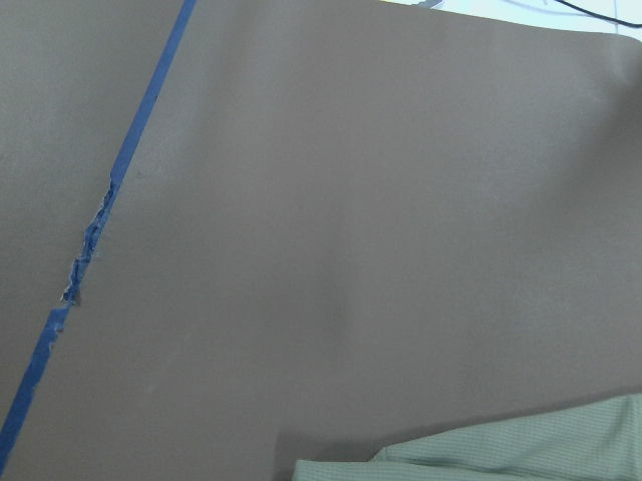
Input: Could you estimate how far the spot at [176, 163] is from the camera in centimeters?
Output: Approximately 31.2 centimetres
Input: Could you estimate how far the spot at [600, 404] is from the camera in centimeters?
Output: Approximately 26.2 centimetres
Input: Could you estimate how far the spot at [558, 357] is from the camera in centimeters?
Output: Approximately 27.2 centimetres
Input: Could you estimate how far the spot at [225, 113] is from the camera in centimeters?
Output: Approximately 32.9 centimetres
